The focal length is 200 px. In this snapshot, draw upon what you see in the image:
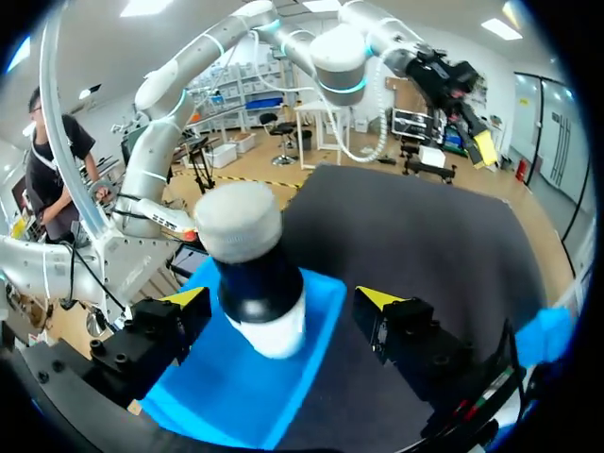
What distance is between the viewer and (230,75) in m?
3.46

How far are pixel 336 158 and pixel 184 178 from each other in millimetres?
2092

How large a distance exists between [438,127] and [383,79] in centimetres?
189.0

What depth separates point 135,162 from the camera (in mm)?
362

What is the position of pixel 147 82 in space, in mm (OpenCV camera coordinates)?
(-356, -345, 306)

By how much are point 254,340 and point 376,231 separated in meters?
0.28

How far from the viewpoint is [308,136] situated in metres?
2.52

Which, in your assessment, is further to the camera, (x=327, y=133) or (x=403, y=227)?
(x=327, y=133)

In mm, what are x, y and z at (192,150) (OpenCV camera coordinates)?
(-545, -389, 956)

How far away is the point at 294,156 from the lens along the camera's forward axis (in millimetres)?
2546

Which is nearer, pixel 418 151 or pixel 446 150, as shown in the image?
pixel 418 151

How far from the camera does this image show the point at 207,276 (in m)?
0.23

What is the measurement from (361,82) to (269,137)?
3.40 metres

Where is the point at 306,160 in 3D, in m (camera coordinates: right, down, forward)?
(0.191, -0.761, 2.445)

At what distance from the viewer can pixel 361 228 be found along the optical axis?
0.35 metres

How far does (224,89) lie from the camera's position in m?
3.76

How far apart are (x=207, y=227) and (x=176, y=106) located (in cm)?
49.7

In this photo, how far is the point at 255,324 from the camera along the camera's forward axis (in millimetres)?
107

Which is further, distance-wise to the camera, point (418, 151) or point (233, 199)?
point (418, 151)

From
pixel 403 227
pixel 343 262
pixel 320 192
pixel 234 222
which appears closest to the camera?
pixel 234 222

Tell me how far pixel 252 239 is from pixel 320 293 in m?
0.15

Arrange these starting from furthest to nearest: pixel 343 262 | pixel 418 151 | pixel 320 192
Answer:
pixel 418 151 > pixel 320 192 > pixel 343 262

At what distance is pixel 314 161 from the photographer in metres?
2.40
